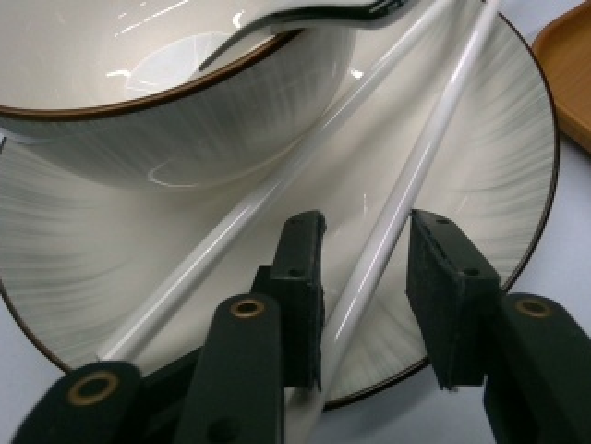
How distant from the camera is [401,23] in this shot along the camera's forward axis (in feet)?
0.51

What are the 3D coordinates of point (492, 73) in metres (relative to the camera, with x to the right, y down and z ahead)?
(0.068, -0.051, 0.133)

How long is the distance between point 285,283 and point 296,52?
1.86 inches

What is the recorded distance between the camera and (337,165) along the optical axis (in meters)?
0.14

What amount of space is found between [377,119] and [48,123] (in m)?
0.10

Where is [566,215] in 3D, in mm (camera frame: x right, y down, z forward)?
(90, -2, 126)

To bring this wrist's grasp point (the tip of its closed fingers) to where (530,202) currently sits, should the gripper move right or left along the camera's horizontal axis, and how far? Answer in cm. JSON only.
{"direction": "right", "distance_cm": 4.5}

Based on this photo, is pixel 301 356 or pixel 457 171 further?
pixel 457 171

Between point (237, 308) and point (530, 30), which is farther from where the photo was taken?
point (530, 30)

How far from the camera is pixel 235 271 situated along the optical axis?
0.415ft

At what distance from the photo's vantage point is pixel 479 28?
0.442ft

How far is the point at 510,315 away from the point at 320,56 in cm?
6.5

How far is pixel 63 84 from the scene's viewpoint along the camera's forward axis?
13.0cm

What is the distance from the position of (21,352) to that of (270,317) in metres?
0.12

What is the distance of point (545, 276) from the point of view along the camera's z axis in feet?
0.39

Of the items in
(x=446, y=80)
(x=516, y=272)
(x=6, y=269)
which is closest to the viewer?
(x=516, y=272)

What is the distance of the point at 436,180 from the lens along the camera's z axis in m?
0.13

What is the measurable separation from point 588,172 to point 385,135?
0.07m

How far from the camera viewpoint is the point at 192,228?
0.14m

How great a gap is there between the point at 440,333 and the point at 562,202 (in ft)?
0.29

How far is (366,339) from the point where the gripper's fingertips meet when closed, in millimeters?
25

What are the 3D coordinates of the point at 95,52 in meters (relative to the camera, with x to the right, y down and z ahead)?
(-0.067, -0.057, 0.139)

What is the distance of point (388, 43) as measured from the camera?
0.517 ft

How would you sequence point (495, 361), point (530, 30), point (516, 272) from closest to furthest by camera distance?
point (495, 361), point (516, 272), point (530, 30)

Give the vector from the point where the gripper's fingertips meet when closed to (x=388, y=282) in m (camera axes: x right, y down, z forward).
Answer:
(0.010, 0.010, 0.003)

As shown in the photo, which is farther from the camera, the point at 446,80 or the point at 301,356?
the point at 446,80

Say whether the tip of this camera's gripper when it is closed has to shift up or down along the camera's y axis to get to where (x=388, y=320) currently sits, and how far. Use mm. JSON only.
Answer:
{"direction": "down", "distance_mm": 20}
